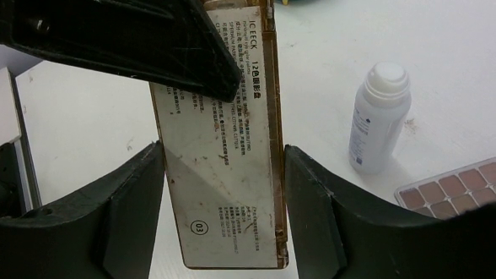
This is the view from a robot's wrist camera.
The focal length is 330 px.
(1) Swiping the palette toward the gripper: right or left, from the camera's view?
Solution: left
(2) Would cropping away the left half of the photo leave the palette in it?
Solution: yes
